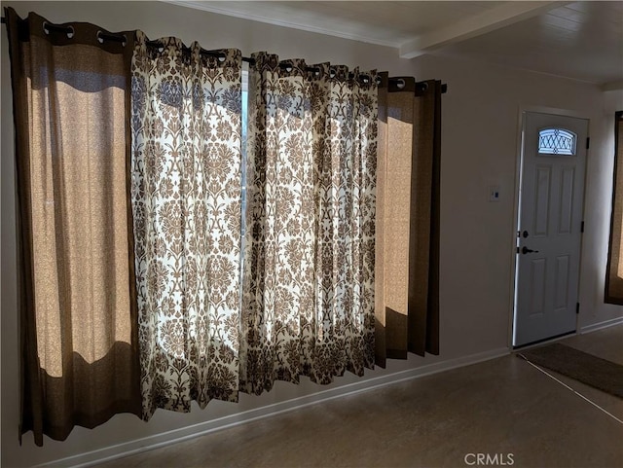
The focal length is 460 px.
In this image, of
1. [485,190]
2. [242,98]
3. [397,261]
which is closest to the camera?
[242,98]

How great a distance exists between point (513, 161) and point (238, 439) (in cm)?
304

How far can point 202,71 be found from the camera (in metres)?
2.45

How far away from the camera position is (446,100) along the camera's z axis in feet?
11.4

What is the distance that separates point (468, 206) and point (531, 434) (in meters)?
1.68

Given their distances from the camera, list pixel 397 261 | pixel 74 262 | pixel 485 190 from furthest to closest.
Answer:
pixel 485 190 → pixel 397 261 → pixel 74 262

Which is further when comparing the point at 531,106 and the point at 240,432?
the point at 531,106

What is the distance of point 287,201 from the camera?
9.05 feet

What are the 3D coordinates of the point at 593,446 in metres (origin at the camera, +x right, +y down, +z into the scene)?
(1.63, 1.23, 2.66)

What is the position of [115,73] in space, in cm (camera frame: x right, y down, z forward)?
(-95, -78, 222)

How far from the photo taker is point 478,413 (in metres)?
3.01

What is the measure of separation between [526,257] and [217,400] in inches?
115

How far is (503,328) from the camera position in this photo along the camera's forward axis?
4023mm

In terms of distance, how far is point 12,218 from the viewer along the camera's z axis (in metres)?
2.18

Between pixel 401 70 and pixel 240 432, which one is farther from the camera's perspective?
pixel 401 70

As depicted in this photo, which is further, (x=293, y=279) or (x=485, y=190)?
(x=485, y=190)

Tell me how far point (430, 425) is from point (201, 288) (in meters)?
1.65

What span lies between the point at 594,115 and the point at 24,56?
469 cm

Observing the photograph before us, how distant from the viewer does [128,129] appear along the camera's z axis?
7.37 ft

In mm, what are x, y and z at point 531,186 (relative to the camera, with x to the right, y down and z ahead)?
(1936, -421, 4055)

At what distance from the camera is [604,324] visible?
484cm

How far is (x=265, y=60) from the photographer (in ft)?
8.49

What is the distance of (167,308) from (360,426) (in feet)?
4.54
